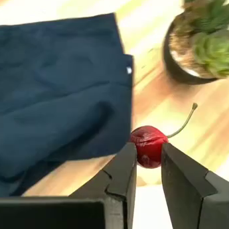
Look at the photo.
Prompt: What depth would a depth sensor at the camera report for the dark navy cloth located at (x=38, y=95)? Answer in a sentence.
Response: Seen from the camera, the dark navy cloth located at (x=38, y=95) lies at a depth of 0.286 metres.

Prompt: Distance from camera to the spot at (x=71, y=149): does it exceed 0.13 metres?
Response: Yep

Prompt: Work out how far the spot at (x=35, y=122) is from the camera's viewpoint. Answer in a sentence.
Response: The estimated depth of the spot at (x=35, y=122) from the camera is 0.265 metres.

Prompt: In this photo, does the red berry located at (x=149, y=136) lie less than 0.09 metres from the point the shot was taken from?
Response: Nope

